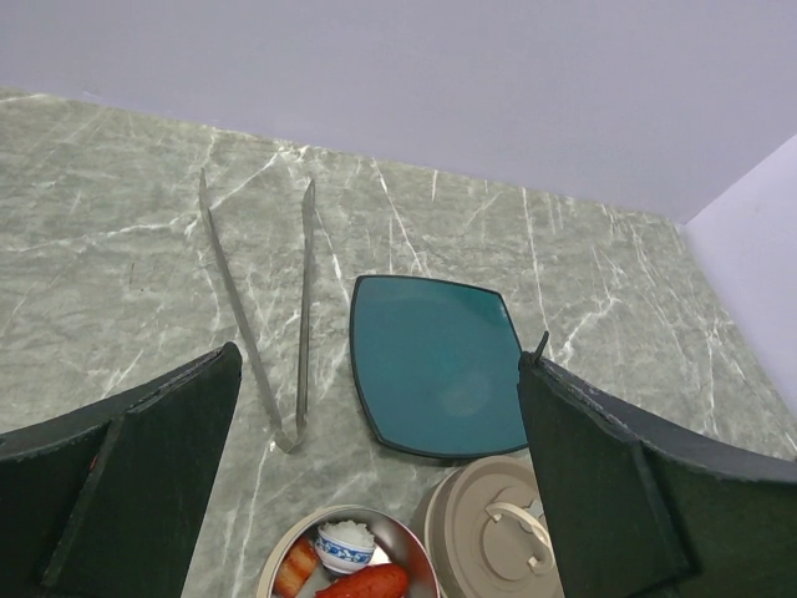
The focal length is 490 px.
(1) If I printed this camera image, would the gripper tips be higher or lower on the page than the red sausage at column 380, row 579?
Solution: Higher
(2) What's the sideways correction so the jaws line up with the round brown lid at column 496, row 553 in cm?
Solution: Right: 7.3 centimetres
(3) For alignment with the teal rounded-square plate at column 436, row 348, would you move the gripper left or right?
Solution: Right
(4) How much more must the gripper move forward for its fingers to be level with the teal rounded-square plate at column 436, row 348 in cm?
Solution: 18.6 centimetres
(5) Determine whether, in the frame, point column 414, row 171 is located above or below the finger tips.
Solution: Above
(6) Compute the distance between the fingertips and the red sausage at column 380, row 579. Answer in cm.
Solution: 23.7 centimetres
